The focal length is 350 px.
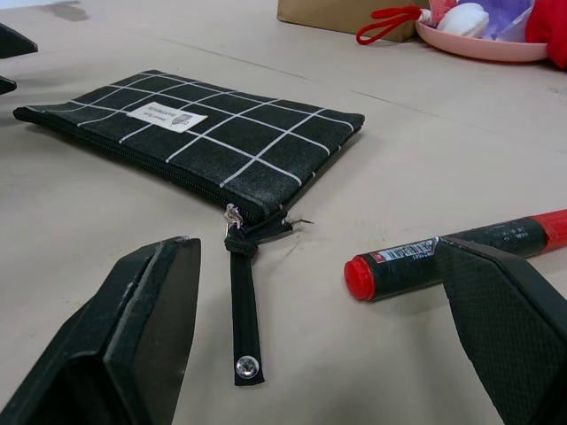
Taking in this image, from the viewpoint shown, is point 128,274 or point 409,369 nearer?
point 128,274

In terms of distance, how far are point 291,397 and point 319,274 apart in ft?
0.180

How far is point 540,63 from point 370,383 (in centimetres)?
49.3

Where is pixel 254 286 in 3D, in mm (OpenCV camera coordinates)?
(-10, 31, 148)

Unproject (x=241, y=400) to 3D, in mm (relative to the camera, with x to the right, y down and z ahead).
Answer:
(-12, 60, 110)

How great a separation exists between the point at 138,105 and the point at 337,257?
7.06 inches

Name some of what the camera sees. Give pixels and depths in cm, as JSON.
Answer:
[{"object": "zipper pull strap", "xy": [244, 301], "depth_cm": 13.0}, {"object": "red marker", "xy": [411, 267], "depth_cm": 13.8}]

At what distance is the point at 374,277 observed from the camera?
0.133 meters

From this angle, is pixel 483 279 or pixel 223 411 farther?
pixel 223 411

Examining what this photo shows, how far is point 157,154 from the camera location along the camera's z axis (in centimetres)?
19.6

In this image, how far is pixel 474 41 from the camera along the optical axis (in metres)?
0.428

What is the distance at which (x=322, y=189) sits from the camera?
20.7 cm

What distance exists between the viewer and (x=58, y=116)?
22.6 centimetres

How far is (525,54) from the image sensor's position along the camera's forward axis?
1.379 feet

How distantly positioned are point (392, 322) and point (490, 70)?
1.300 ft

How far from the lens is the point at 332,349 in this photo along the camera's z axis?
0.125m

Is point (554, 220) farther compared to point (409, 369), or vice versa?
point (554, 220)

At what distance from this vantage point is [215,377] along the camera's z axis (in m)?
0.116
